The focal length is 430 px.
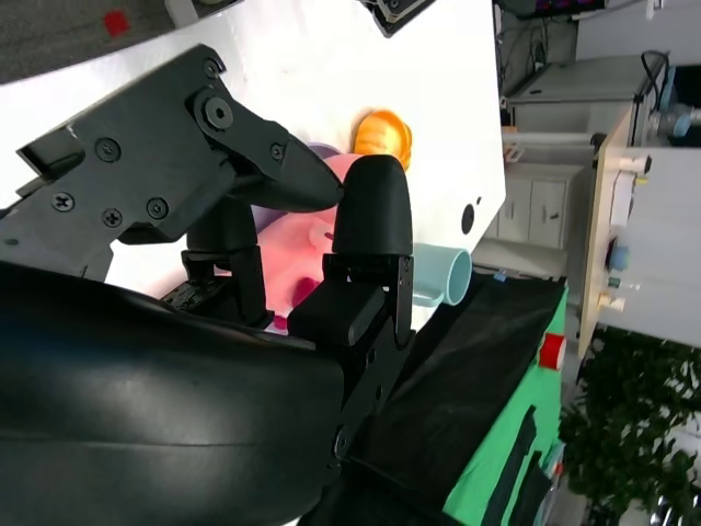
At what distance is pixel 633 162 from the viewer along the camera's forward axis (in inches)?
71.48

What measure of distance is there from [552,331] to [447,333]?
287 millimetres

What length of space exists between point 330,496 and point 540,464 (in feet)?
2.236

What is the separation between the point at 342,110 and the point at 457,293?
0.279 metres

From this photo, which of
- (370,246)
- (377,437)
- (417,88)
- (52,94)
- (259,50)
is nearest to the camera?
(370,246)

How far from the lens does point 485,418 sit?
2.818 feet

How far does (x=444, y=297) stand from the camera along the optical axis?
0.557 metres

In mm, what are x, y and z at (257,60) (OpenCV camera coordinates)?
(-83, -178, 372)

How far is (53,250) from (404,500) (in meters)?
0.830

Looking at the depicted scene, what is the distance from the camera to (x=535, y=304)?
1.075 metres

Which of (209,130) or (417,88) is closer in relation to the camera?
(209,130)

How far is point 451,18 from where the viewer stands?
2.077 feet

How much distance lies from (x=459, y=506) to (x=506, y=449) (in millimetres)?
216

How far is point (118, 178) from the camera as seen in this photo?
0.070 m

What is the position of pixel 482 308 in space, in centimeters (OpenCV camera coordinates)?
(31.5, 10.4, 105.6)

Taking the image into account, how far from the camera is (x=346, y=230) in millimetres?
128

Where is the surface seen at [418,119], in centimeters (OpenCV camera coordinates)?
(9.2, -20.5, 60.6)

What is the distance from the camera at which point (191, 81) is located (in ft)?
0.264

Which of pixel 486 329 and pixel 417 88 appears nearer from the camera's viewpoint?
pixel 417 88

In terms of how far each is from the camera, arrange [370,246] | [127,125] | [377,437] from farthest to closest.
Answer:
[377,437]
[370,246]
[127,125]

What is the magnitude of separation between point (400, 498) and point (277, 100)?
27.56 inches

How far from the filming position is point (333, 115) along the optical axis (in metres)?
0.462

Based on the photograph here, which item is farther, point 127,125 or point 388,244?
point 388,244
